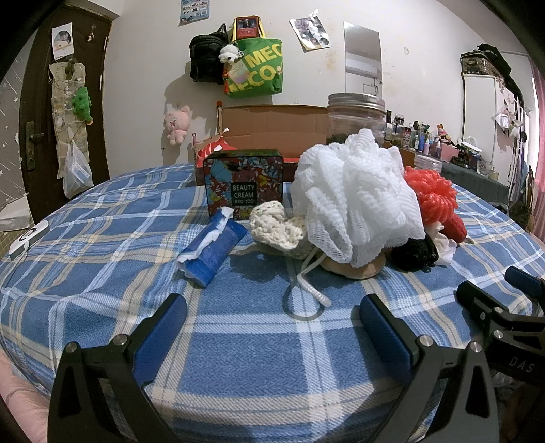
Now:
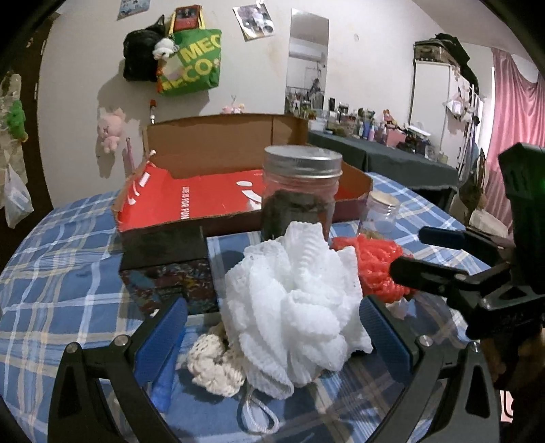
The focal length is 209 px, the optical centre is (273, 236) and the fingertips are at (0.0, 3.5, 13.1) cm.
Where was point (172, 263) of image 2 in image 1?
[253, 156]
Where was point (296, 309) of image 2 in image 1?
[355, 163]
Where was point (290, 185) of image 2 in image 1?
[346, 114]
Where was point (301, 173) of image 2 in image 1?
[355, 103]
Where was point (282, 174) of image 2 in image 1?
[340, 105]
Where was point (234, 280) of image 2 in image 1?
[306, 156]
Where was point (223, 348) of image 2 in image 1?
[287, 217]
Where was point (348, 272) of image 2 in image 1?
[396, 162]
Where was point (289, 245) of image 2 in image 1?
[347, 143]
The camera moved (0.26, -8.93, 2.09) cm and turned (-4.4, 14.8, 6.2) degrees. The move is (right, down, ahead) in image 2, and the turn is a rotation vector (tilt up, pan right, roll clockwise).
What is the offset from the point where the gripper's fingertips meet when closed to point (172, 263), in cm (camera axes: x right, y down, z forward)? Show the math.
In image 1: (253, 156)
Lens distortion: small
Corrected for the turn = (253, 156) rotated by (4.4, -14.8, -6.2) degrees = (183, 137)
Parallax in y = 137 - 263 = -126 px
Pixels from centre = 137 - 236 = -99 px
Depth = (focal length * move down - pixels from centre * move ahead) / parallax = (209 * (-8.93) - (-99) * 2.09) / (-126) = (-1866.37 - (-206.91)) / (-126) = -1659.46 / (-126) = 13.2 cm
Right of the camera ~ -6.9 cm
Down from the camera ~ 1.8 cm
From the fingertips = (right, down, depth) - fingertips = (-6.9, 1.8, 13.2) - (0.0, 3.5, 13.1) = (-6.9, -1.7, 0.1) cm
Between the fingers? no
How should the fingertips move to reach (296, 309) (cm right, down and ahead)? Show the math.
In image 1: (355, 163)
Lens distortion: too large to triangulate
Depth by eye ~ 9.3 cm
Right of the camera ~ 1.1 cm
Down from the camera ~ 3.4 cm
From the fingertips = (right, down, depth) - fingertips = (1.1, 3.4, 9.3) - (0.0, 3.5, 13.1) = (1.1, -0.1, -3.8) cm
Between the fingers? maybe
